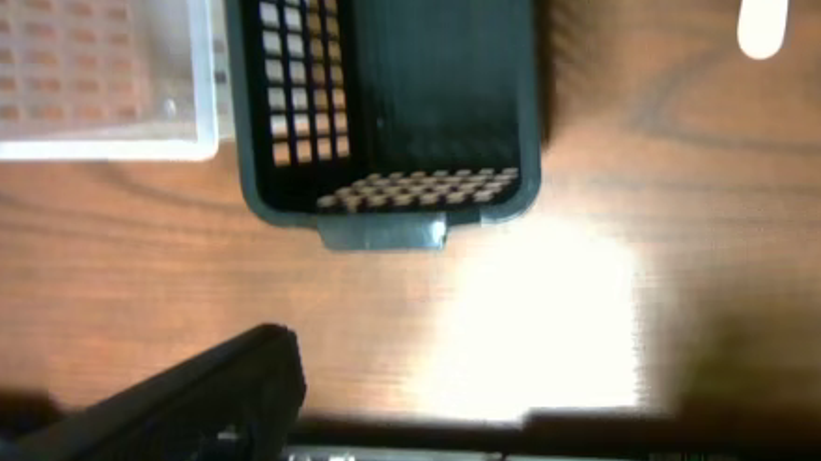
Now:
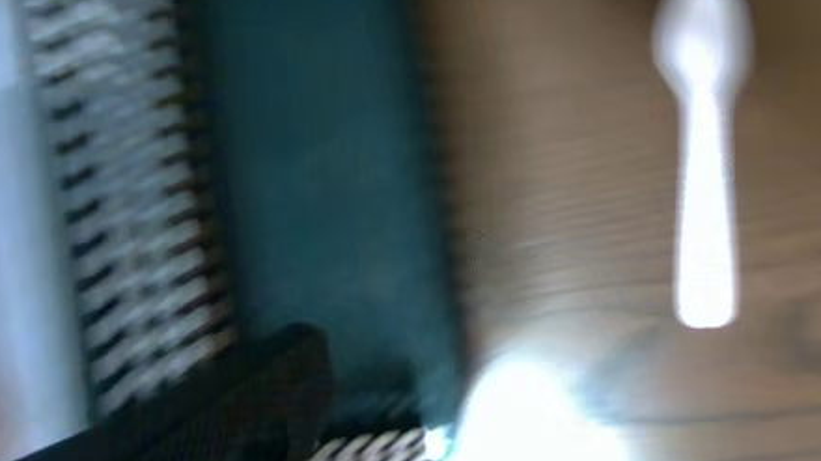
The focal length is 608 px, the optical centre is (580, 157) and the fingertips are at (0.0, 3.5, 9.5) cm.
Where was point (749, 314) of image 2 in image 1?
[804, 50]
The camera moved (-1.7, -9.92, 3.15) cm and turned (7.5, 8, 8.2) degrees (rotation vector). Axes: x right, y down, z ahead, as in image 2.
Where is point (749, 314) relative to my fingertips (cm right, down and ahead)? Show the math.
In image 1: (804, 50)
Lens distortion: small
With the camera's turn undone = (804, 50) rotated by (-7.5, -8, -8.2) degrees = (698, 110)
Parallax in y = 110 - 314 = -204 px
Pixels from centre = 110 - 157 = -47 px
Depth = (focal length * move down - pixels from centre * move ahead) / parallax = (608 * (-9.92) - (-47) * 3.15) / (-204) = (-6031.36 - (-148.05)) / (-204) = -5883.31 / (-204) = 28.8 cm
Right of the camera = (x - centre x) * depth / focal length = (749 - 580) * 28.8 / 608 = 8.0 cm
Down from the camera = (y - centre y) * depth / focal length = (314 - 157) * 28.8 / 608 = 7.4 cm
From the fingertips = (right, down, depth) - fingertips = (8.0, 7.4, 28.8) - (0.0, 3.5, 9.5) = (8.0, 3.9, 19.3) cm
Between the fingers? no
